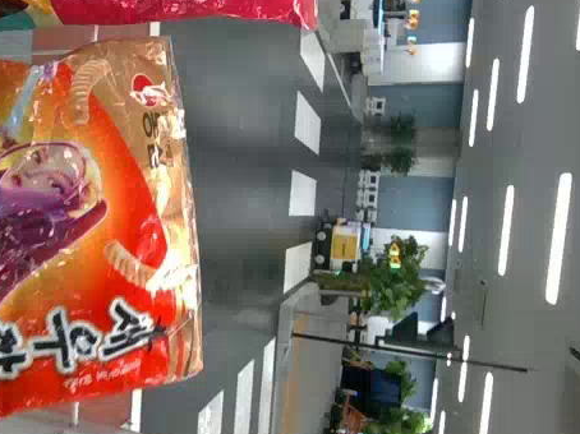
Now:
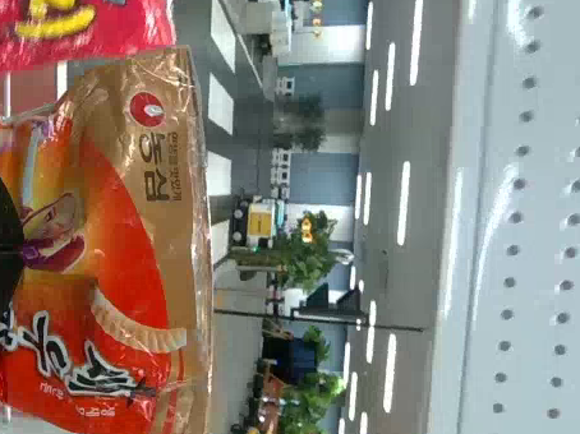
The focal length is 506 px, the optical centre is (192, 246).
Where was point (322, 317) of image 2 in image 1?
[409, 348]
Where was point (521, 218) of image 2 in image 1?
out of view
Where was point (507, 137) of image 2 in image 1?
out of view
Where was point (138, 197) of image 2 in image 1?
moved
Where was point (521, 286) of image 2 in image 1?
out of view
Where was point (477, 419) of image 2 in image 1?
out of view
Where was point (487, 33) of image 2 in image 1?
out of view
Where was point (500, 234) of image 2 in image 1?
out of view
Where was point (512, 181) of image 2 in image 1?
out of view
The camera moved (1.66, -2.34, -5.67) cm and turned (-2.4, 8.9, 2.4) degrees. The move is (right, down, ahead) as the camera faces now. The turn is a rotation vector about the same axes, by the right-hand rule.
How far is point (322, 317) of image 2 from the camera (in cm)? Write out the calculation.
Match in image 1: (409, 348)
Lens distortion: small
Corrected for the turn = (409, 348) rotated by (2.4, -8.9, -2.4) degrees = (323, 314)
Parallax in y = 314 - 317 = -3 px, too small to triangulate
Estimated depth ≈ 577.7 cm
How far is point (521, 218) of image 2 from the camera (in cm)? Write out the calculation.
Match in image 1: out of view, so can't triangulate
Estimated depth ≈ 24.0 cm
